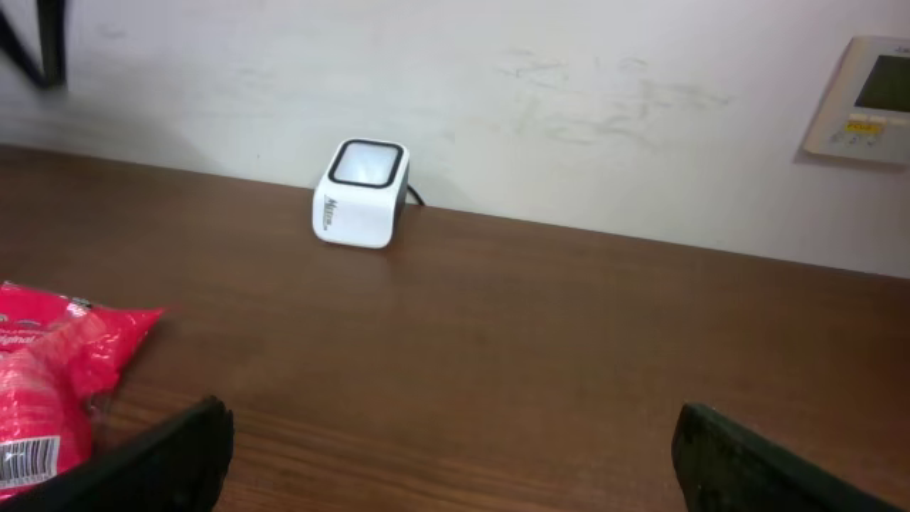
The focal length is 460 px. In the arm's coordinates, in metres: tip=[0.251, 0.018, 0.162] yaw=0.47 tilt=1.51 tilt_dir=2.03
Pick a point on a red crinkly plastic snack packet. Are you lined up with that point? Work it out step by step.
Red crinkly plastic snack packet: at (71, 340)
Going straight down, the gripper lands: below the picture
Error right in the picture ≈ -0.224 m
Error up in the picture ≈ 0.155 m
Picture right, in the arm's axes = (cos(yaw), sin(yaw)) = (cos(0.47), sin(0.47)) = (0.892, 0.453)
Picture up, in the arm's axes = (-sin(yaw), cos(yaw)) = (-0.453, 0.892)
Move = error right · picture right + error up · picture up = -0.224 · (0.892, 0.453) + 0.155 · (-0.453, 0.892) = (-0.270, 0.037) m
Goal = tip + move = (0.251, 0.018) + (-0.270, 0.037) = (-0.019, 0.055) m
Distance to move = √((-0.270)² + 0.037²) = 0.273 m
Lined up (within 0.02 m)? 0.273 ≥ 0.02, so no
